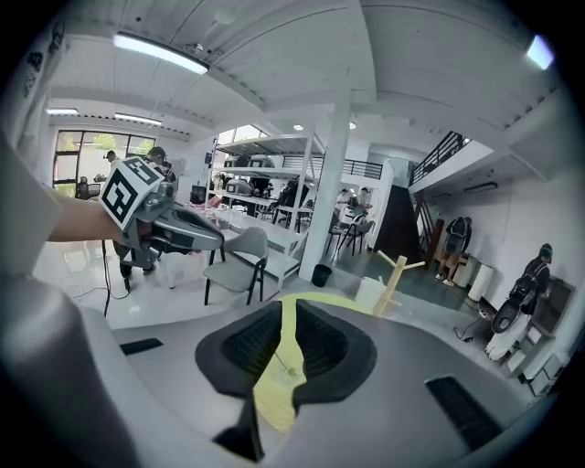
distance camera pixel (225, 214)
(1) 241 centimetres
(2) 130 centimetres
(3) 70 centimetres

1

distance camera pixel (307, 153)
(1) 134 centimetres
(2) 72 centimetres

1

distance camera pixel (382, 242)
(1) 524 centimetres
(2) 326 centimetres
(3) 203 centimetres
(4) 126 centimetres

2

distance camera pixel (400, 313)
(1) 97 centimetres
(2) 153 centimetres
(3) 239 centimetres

2

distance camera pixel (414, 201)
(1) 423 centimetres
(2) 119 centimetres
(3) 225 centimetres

1

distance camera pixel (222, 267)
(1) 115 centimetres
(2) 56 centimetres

1

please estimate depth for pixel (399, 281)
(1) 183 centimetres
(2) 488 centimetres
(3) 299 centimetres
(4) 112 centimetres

1

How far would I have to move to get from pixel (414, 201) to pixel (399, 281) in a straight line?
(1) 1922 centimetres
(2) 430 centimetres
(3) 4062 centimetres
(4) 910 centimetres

2

